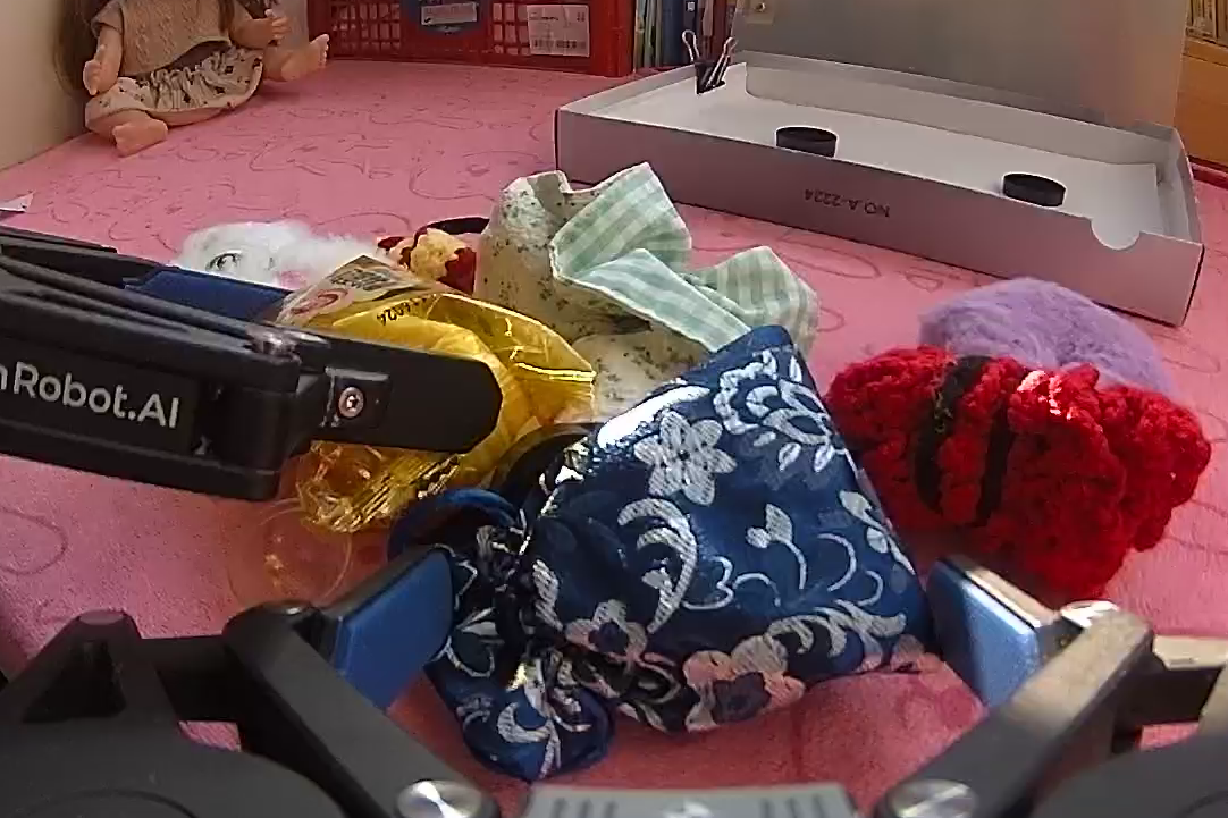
Is `depth(the doll) - depth(the blue floral pouch)` negative or positive?
(a) negative
(b) positive
(b)

To crop the blue floral pouch out of this picture while leaving the doll in, which edge, left or right, should the crop come from?
(a) right
(b) left
(a)

Looking at this photo, which side of the blue floral pouch holds the doll, left or right?
(a) right
(b) left
(b)

A laser rangefinder at the camera fires one pulse that strikes both the doll and the blue floral pouch. Does the reflection off the doll come back earlier?
(a) yes
(b) no
(b)

